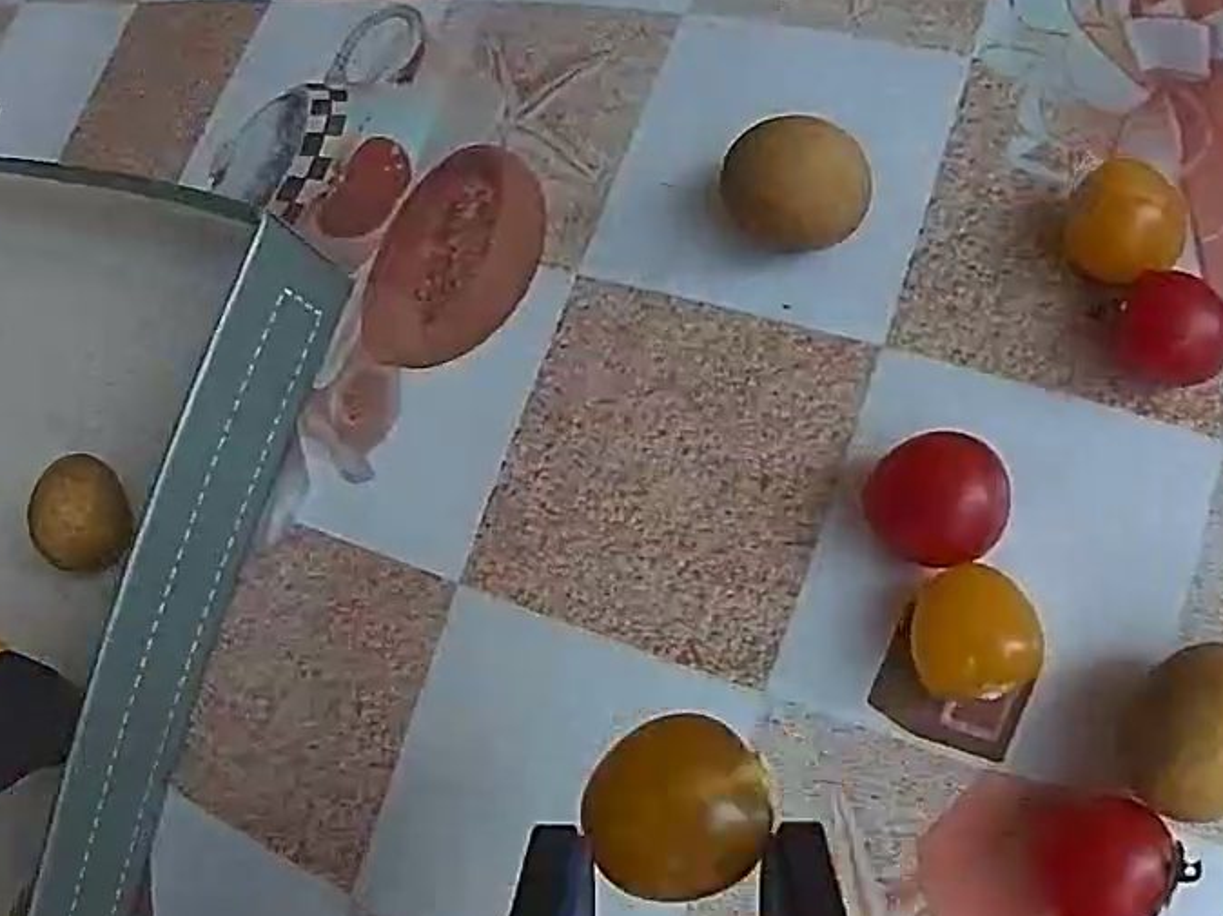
Suppose the shiny red tomato near (933, 501) leans over sideways onto the tan fruit near (1205, 722). Which side of the shiny red tomato near (933, 501) should be propped, right or left, camera's view? Answer in JSON.

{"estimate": "right"}

If I crop a thin strip at a time from the right side, which of the shiny red tomato near (933, 501) or the tan fruit near (1205, 722) stays in the picture longer? Answer in JSON.

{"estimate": "the shiny red tomato"}

